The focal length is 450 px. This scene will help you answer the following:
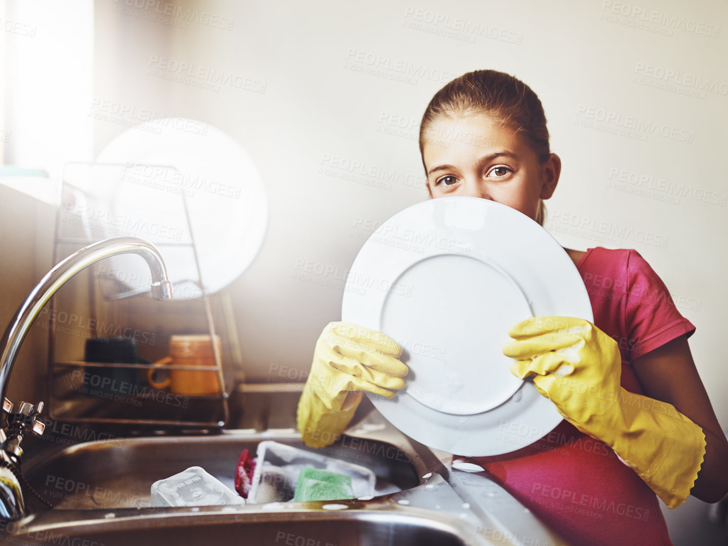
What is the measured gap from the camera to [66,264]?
570mm

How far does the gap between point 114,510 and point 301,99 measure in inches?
32.5

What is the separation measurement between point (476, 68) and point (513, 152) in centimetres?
26

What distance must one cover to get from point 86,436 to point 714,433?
1.09m

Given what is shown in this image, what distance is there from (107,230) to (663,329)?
3.55 feet

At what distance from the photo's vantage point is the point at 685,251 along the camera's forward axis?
0.90 m

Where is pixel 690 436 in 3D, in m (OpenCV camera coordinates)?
(0.47, 0.24, 0.65)

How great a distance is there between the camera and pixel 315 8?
38.1 inches

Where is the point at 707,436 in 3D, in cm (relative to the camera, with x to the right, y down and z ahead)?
(52, 25, 68)

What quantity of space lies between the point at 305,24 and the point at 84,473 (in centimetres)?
100

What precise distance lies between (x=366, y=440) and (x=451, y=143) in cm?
60

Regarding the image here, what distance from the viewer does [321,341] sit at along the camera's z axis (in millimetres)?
767

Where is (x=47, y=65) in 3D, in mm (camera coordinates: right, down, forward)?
(-671, -439, 965)

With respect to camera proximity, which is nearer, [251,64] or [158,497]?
[158,497]

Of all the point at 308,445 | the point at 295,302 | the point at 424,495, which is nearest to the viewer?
the point at 424,495

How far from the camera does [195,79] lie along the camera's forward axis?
1010 millimetres

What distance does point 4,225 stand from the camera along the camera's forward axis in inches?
30.6

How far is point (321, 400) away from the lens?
792 mm

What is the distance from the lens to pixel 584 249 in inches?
36.4

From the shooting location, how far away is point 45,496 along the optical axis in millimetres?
749

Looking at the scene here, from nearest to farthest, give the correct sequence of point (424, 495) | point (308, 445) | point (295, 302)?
point (424, 495) < point (308, 445) < point (295, 302)

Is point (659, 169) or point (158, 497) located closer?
point (158, 497)
